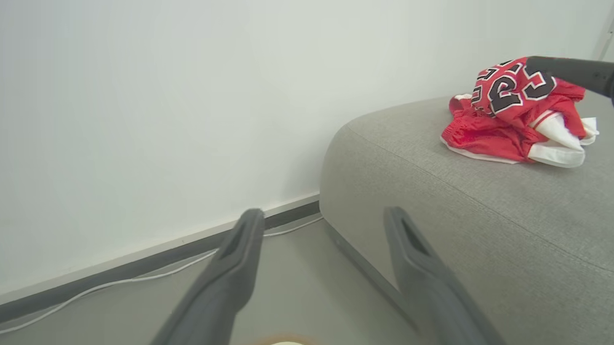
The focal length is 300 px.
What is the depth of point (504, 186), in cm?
39.8
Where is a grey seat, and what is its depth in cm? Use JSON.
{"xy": [571, 244], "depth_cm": 32.8}
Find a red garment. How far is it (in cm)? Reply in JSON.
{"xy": [514, 95], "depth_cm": 40.4}
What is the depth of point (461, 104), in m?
0.559
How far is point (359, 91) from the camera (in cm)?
78.5
